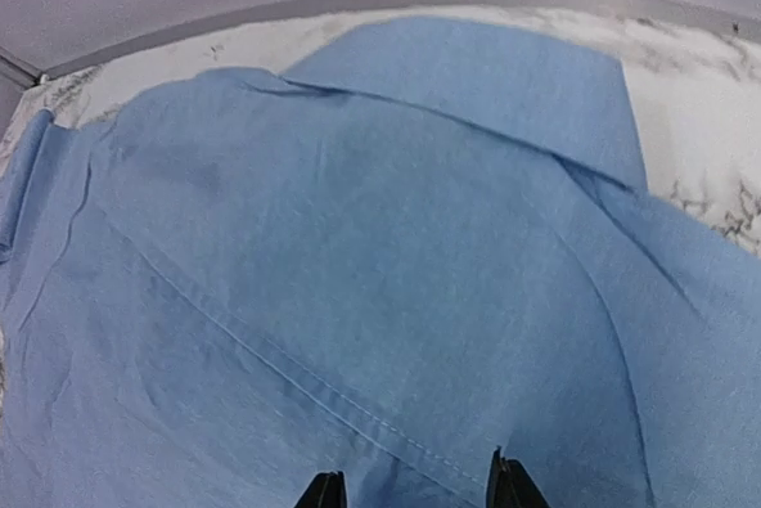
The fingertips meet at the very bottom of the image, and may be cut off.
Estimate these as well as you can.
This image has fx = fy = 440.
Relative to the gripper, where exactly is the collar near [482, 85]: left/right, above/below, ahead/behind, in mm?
26 millimetres right; 82 millimetres up; 84 millimetres forward
